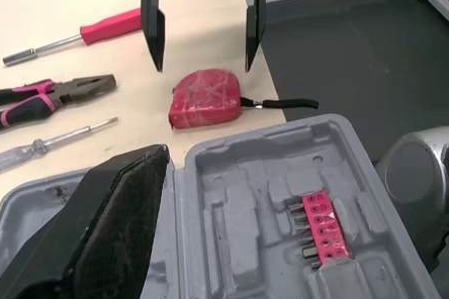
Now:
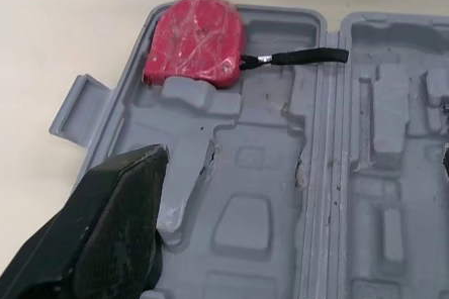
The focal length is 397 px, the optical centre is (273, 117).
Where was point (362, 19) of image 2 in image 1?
[203, 149]
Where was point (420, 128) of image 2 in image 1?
[274, 235]
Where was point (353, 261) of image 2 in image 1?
out of view
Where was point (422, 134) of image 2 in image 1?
[277, 241]
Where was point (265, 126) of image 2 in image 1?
hidden
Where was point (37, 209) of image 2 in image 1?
out of view
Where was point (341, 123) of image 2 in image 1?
[197, 258]
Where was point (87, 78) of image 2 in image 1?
out of view
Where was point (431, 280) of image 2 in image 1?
out of view
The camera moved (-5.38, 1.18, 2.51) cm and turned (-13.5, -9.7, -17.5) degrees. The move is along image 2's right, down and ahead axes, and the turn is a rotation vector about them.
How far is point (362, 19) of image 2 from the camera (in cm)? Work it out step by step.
In image 1: (203, 149)
Lens distortion: small
With the camera's turn undone = (203, 149) rotated by (13.5, 9.7, 17.5) degrees = (278, 44)
Parallax in x = 278 - 362 = -84 px
Pixels from centre = 278 - 273 = 5 px
Depth = (focal length * move right - pixels from centre * move ahead) / parallax = (397 * (-5.38) - 5 * 2.51) / (-84) = (-2135.86 - 12.55) / (-84) = -2148.41 / (-84) = 25.6 cm
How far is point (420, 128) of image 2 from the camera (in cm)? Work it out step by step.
In image 1: (274, 235)
Lens distortion: small
With the camera's turn undone = (274, 235) rotated by (13.5, 9.7, 17.5) degrees = (319, 145)
Parallax in x = 319 - 420 = -101 px
Pixels from centre = 319 - 273 = 46 px
Depth = (focal length * move right - pixels from centre * move ahead) / parallax = (397 * (-5.38) - 46 * 2.51) / (-101) = (-2135.86 - 115.46) / (-101) = -2251.32 / (-101) = 22.3 cm
